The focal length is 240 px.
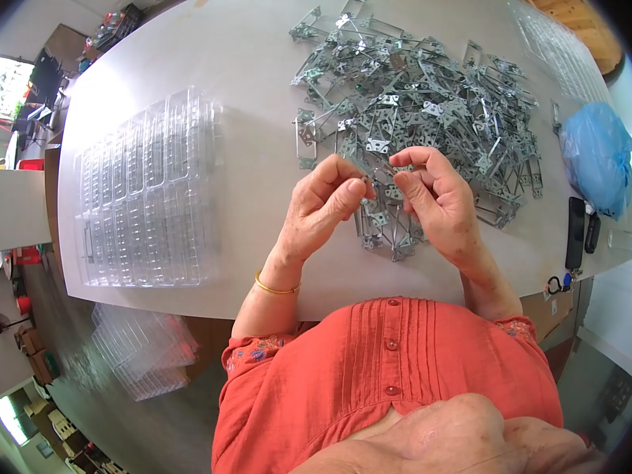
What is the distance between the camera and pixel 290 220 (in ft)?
0.866

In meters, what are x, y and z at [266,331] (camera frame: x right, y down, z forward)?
(-0.075, 0.145, 0.346)

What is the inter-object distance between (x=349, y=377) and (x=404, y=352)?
2.72 inches

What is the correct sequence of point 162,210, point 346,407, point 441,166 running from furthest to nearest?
point 162,210, point 441,166, point 346,407

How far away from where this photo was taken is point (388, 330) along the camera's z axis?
0.835ft

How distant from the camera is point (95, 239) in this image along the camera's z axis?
15.20 inches

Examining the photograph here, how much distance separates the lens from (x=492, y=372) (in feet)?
0.572

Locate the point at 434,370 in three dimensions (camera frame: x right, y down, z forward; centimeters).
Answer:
(12.7, 13.9, 20.4)

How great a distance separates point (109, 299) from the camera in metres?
0.467

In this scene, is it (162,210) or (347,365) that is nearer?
(347,365)

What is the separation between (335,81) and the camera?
34.3 cm

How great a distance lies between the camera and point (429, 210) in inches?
8.91

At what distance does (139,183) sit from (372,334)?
1.521ft

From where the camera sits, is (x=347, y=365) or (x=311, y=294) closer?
(x=347, y=365)

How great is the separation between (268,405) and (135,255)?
37.2 cm

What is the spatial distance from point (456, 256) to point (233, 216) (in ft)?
1.158

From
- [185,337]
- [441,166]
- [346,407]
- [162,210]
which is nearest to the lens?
[346,407]

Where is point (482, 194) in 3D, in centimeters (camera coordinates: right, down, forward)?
(29.5, -7.6, 35.1)

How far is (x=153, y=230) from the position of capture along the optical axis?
36.4 cm

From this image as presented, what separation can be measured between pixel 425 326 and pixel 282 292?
192mm

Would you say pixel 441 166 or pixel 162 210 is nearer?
pixel 441 166

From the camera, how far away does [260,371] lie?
252 millimetres

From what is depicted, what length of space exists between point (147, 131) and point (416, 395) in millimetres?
567
